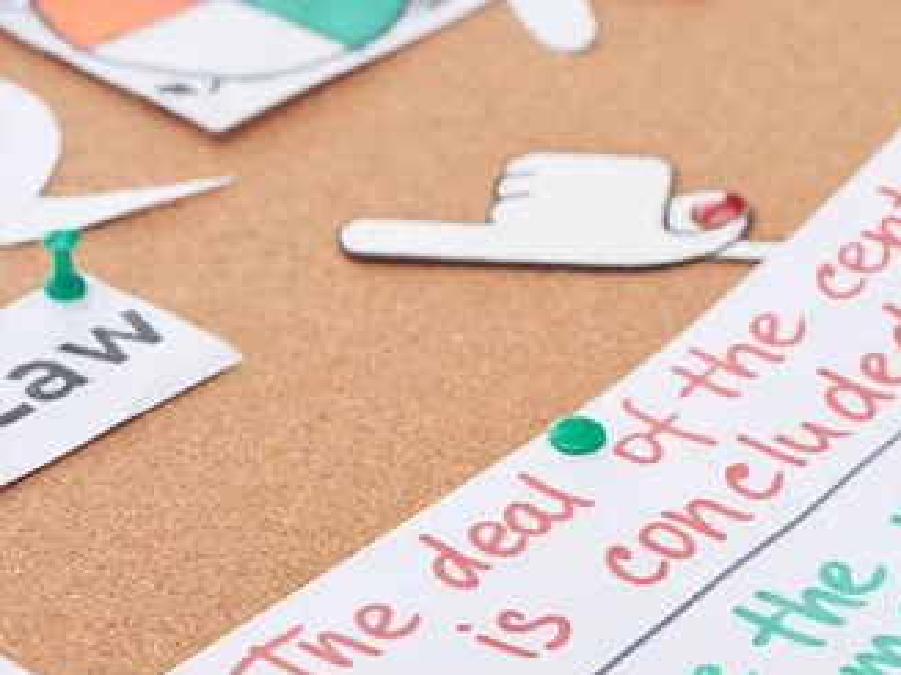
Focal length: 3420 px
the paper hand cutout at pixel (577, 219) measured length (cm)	9.8
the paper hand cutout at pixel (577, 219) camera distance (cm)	82.7
